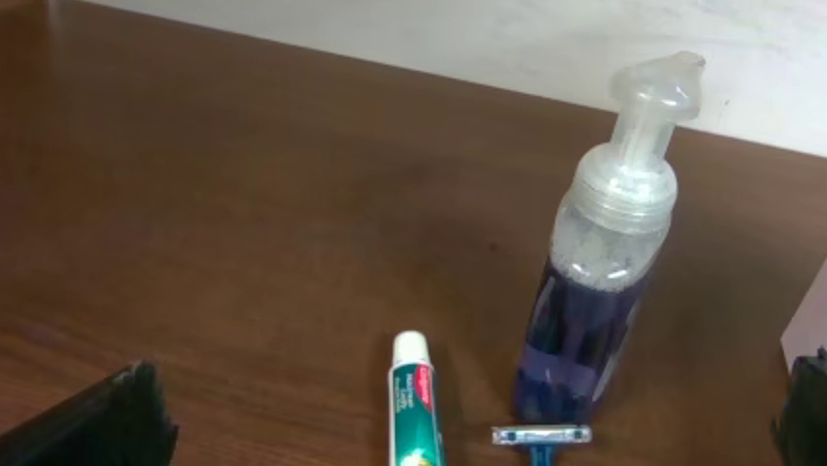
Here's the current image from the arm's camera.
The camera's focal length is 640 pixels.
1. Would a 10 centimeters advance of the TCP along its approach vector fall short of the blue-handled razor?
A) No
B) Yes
B)
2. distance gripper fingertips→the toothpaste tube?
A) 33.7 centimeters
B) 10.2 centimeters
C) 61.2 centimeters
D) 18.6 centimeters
D)
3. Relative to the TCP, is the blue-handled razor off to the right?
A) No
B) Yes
B)
